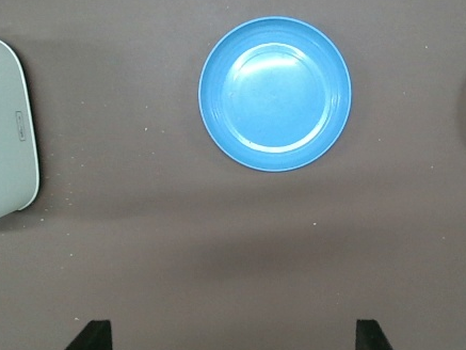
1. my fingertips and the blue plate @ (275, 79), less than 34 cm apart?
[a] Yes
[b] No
[b] No
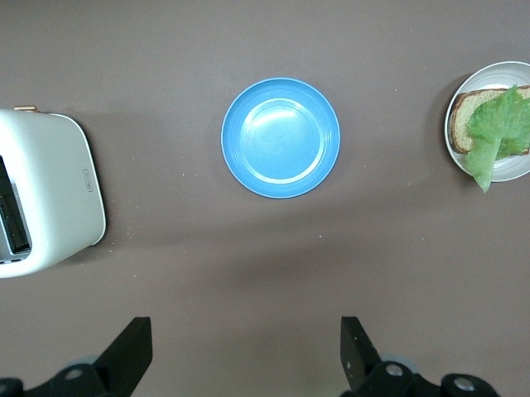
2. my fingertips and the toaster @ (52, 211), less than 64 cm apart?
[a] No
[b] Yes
[b] Yes
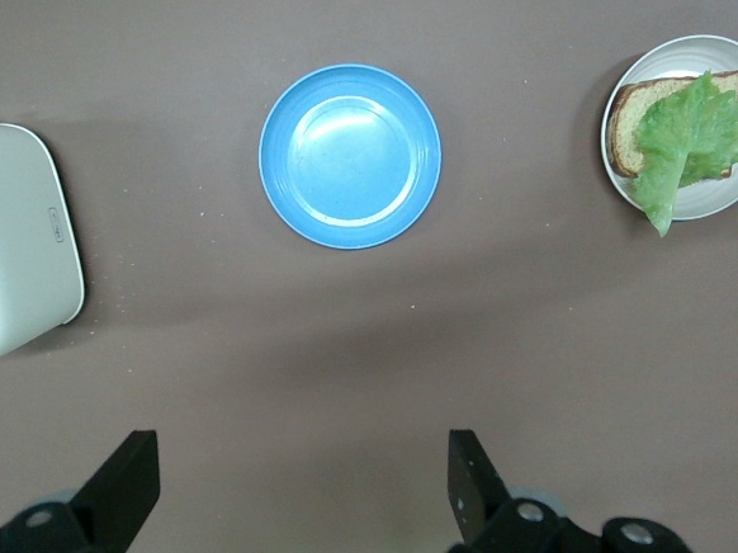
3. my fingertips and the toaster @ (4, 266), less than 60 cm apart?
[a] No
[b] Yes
[b] Yes
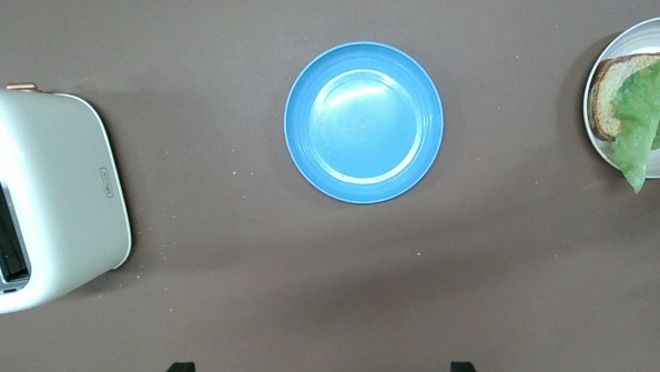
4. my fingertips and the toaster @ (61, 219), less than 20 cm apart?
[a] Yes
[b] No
[b] No
